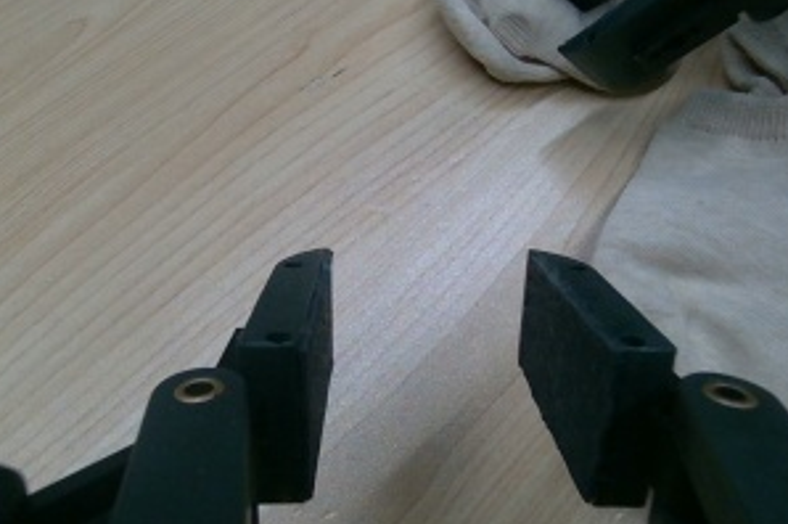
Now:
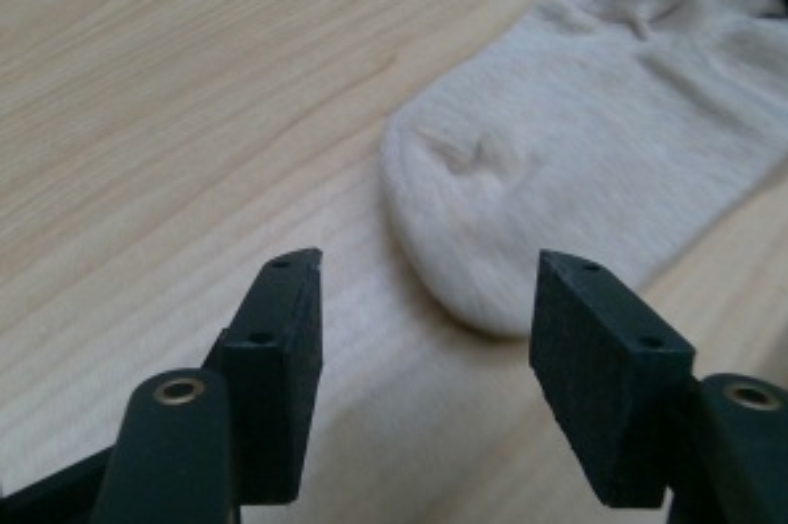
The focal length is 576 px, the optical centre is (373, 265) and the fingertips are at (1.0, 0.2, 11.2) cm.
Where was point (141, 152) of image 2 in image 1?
[113, 144]
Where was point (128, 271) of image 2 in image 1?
[108, 230]
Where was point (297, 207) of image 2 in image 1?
[233, 167]
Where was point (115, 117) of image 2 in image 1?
[91, 122]
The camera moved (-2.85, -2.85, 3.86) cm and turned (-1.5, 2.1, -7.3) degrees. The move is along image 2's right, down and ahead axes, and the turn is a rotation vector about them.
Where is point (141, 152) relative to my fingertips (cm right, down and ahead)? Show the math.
Match in image 1: (113, 144)
Lens distortion: small
Without the rotation = (113, 144) rotated by (1.5, -2.1, 7.3) degrees = (104, 92)
Disparity in y = 92 - 152 = -60 px
Pixels from centre = 92 - 265 = -173 px
Depth = (focal length · move down - pixels from centre · move ahead) / disparity = (576 · (-2.85) - (-173) · 3.86) / (-60) = (-1641.6 - (-667.78)) / (-60) = -973.82 / (-60) = 16.2 cm
Right of the camera = (x - centre x) · depth / focal length = (141 - 373) · 16.2 / 576 = -6.5 cm
Down from the camera = (y - centre y) · depth / focal length = (152 - 265) · 16.2 / 576 = -3.2 cm
Offset = (right, down, depth) - fingertips = (-6.5, -3.2, 16.2) - (1.0, 0.2, 11.2) = (-7.5, -3.4, 5.0) cm
Would closing now pinch that exact spot? no
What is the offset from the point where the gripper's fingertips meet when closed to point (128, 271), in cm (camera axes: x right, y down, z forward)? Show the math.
Match in image 1: (108, 230)
Lens distortion: small
Without the rotation = (108, 230) rotated by (1.5, -2.1, 7.3) degrees = (89, 179)
Disparity in y = 179 - 271 = -92 px
Pixels from centre = 179 - 265 = -86 px
Depth = (focal length · move down - pixels from centre · move ahead) / disparity = (576 · (-2.85) - (-86) · 3.86) / (-92) = (-1641.6 - (-331.96)) / (-92) = -1309.64 / (-92) = 14.2 cm
Right of the camera = (x - centre x) · depth / focal length = (128 - 373) · 14.2 / 576 = -6.0 cm
Down from the camera = (y - centre y) · depth / focal length = (271 - 265) · 14.2 / 576 = 0.1 cm
Offset = (right, down, depth) - fingertips = (-6.0, 0.1, 14.2) - (1.0, 0.2, 11.2) = (-7.0, -0.1, 3.0) cm
Would closing now pinch that exact spot? no
